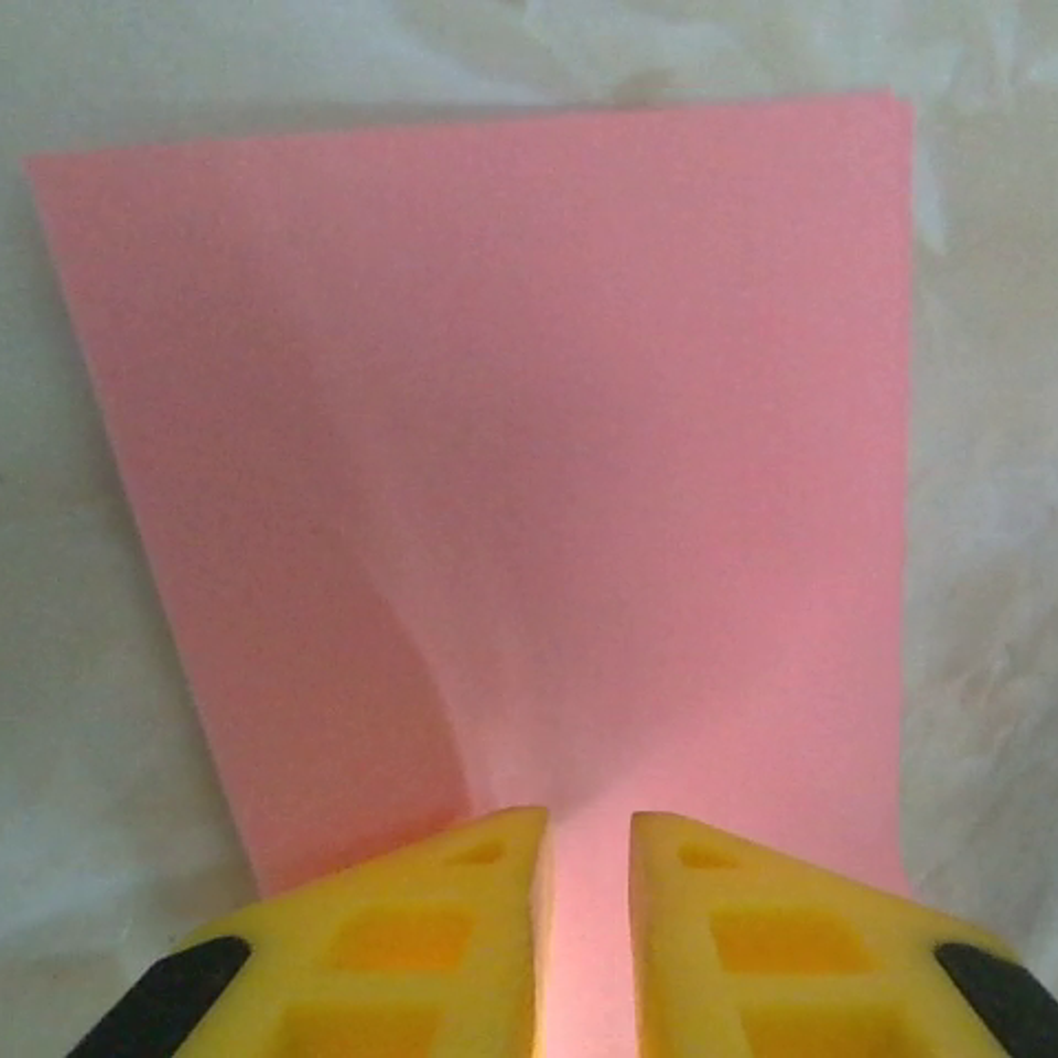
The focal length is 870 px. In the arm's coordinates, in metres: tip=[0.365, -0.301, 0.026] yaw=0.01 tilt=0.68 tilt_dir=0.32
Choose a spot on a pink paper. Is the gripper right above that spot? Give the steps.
Pink paper: at (508, 419)
Going straight down, the gripper lands at: (541, 812)
Gap right in the picture: about -0.005 m
Gap up in the picture: about 0.046 m
Picture right, in the arm's axes = (cos(yaw), sin(yaw)) = (cos(0.01), sin(0.01)) = (1.000, 0.010)
Picture up, in the arm's axes = (-sin(yaw), cos(yaw)) = (-0.010, 1.000)
Move = gap right * picture right + gap up * picture up = -0.005 * (1.000, 0.010) + 0.046 * (-0.010, 1.000) = (-0.005, 0.046) m
New position = tip + move = (0.365, -0.301) + (-0.005, 0.046) = (0.360, -0.255) m
Length of the move = sqrt((-0.005)^2 + 0.046^2) = 0.046 m
Lined up (within 0.02 m)? 0.046 >= 0.02, so no
